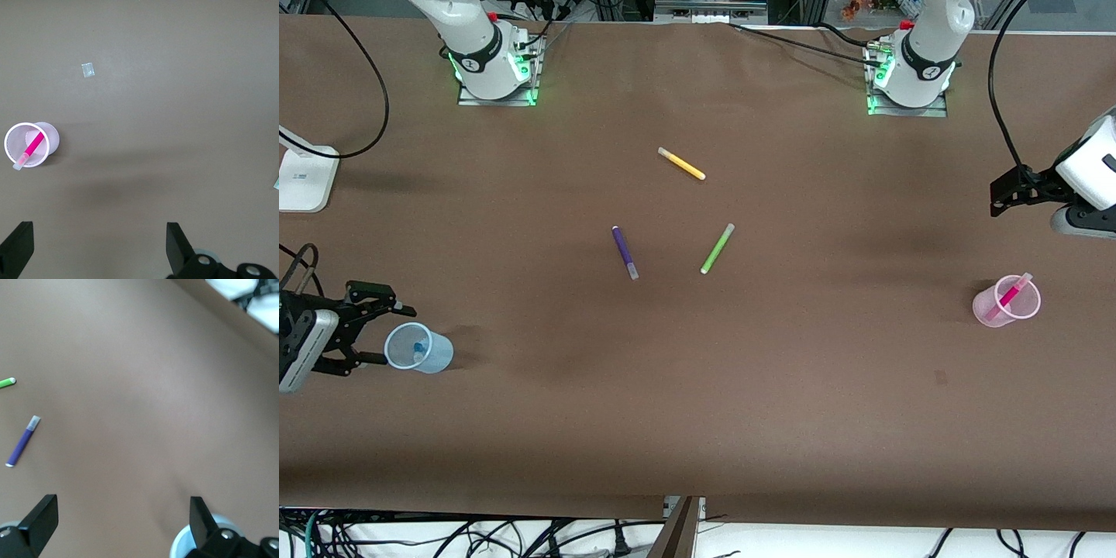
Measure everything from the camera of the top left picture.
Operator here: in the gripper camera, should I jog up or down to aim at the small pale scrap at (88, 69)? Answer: up
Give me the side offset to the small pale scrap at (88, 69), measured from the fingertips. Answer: left: 2.1 in
